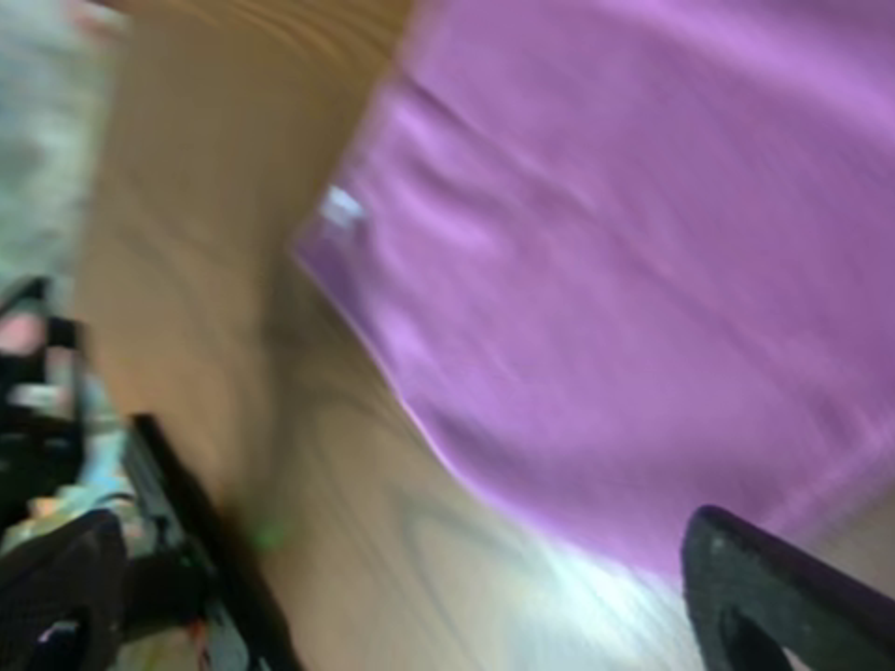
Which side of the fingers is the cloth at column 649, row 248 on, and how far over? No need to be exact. 103 millimeters to the right.
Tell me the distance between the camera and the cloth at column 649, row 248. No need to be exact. Roughly 249 millimeters.
